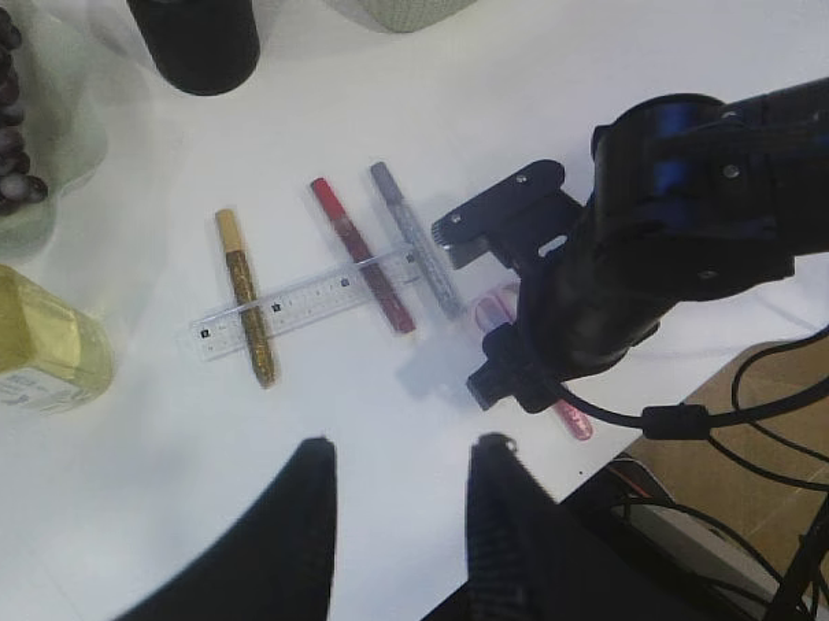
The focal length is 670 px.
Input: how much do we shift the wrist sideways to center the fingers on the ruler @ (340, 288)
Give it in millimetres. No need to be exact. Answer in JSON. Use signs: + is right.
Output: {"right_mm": -41}
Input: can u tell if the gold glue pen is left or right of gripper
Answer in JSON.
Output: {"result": "left"}
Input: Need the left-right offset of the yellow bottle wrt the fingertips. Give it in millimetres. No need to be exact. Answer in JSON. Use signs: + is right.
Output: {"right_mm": -182}
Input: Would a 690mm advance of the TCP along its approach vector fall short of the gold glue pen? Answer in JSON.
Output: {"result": false}
